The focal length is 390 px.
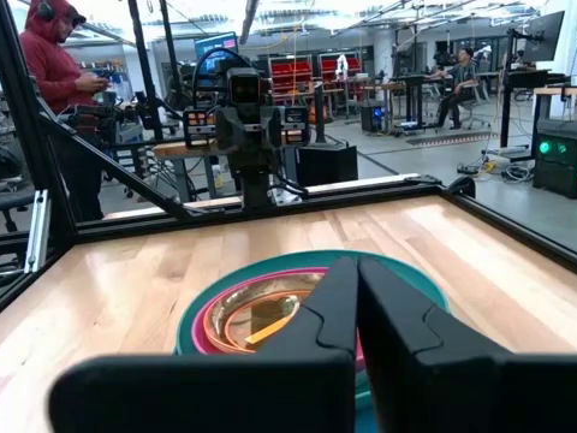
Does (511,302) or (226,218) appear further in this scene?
(226,218)

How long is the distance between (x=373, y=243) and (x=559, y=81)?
3.81m

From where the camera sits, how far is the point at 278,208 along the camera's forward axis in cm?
76.5

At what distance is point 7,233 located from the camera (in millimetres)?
792

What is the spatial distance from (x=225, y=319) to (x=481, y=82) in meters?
5.58

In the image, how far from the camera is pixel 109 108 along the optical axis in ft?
7.12

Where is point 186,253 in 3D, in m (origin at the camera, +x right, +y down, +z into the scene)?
(-0.163, 0.059, 0.646)

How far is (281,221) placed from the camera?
734 millimetres

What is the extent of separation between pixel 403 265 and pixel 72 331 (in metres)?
0.38

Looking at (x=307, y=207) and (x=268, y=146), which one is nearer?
(x=268, y=146)

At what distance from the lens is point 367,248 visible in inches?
22.78

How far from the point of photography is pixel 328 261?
0.47m

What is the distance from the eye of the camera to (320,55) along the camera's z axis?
4.77 metres

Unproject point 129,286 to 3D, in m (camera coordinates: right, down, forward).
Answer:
(-0.218, 0.097, 0.552)

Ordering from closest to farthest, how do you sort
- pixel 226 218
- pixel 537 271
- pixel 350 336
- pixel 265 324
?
1. pixel 350 336
2. pixel 265 324
3. pixel 537 271
4. pixel 226 218

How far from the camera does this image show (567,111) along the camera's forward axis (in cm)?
338.4

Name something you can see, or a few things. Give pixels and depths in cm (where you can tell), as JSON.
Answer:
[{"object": "red hoodie", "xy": [57, 72]}, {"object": "small translucent orange plate", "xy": [245, 308], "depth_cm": 39.0}]

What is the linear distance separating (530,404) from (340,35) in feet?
17.25
